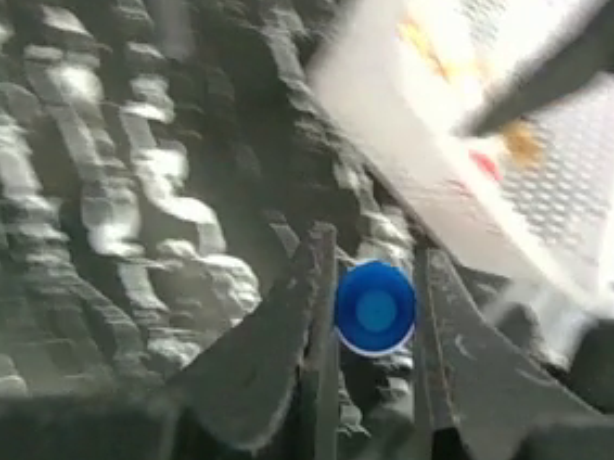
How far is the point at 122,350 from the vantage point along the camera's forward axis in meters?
0.42

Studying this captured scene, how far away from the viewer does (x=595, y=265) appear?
0.57 m

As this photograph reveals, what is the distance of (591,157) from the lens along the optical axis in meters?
0.63

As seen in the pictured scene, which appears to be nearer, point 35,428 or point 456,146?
point 35,428

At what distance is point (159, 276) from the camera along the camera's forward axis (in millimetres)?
436

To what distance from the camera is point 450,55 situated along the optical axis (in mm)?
606

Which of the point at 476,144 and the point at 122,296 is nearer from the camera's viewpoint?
the point at 122,296

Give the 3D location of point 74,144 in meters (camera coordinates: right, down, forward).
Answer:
(-0.109, -0.041, 0.411)

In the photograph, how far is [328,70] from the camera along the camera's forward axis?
50.8cm

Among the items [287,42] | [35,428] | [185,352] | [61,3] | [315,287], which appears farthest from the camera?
[287,42]

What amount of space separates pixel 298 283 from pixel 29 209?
29.6 cm

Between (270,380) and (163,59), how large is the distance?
38.5cm

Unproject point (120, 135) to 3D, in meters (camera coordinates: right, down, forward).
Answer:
(-0.092, -0.047, 0.429)

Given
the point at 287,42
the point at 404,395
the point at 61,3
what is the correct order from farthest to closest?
the point at 404,395 > the point at 287,42 > the point at 61,3

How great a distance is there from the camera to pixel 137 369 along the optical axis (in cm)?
42.3

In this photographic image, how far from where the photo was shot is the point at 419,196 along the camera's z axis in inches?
21.69

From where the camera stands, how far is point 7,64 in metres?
0.39

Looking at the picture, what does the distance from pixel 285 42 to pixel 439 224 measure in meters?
0.16

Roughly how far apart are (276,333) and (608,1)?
0.18m

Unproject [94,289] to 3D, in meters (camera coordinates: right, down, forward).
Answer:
(-0.098, 0.027, 0.410)

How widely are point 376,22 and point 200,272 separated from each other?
16.3 centimetres

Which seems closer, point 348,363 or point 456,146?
point 456,146

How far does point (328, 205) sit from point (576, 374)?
188 millimetres
